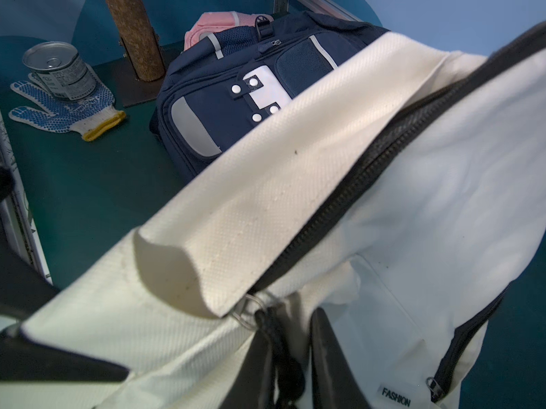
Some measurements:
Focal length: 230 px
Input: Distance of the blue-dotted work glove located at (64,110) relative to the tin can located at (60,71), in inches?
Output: 2.5 inches
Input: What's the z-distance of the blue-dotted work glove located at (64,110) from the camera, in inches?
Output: 17.3 inches
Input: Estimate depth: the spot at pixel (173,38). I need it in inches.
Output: 23.9 inches
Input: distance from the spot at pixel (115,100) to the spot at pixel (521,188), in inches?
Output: 24.2 inches
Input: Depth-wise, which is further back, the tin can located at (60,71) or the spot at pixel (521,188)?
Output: the tin can located at (60,71)
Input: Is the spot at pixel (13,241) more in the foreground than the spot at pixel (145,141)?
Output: yes
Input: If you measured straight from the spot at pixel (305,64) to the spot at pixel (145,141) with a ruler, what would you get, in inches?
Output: 12.7 inches
